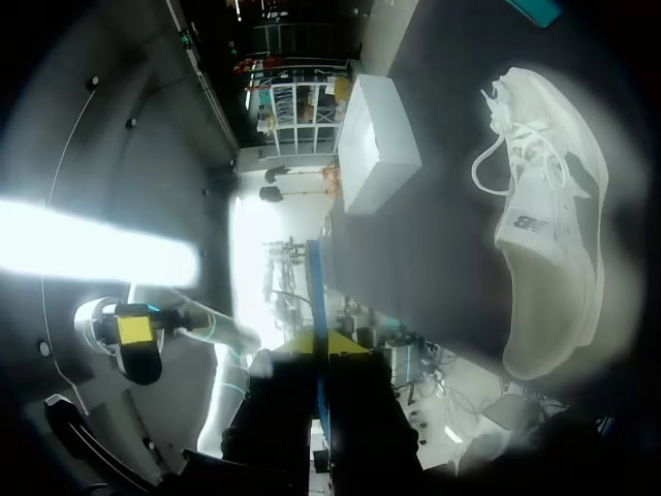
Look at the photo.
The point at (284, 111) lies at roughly 3.3 m from the camera.
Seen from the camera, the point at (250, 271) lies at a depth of 4.7 m.
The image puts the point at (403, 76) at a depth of 0.4 m.
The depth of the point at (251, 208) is 4.8 m.
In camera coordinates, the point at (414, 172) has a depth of 0.4 m.
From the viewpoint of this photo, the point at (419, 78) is 0.3 m away.
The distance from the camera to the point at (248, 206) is 4.8 m.
